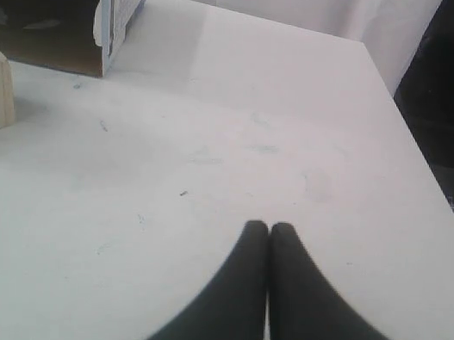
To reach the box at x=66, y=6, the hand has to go left.
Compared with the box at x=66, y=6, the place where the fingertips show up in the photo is lower.
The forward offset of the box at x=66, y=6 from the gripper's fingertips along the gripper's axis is 31.8 centimeters.
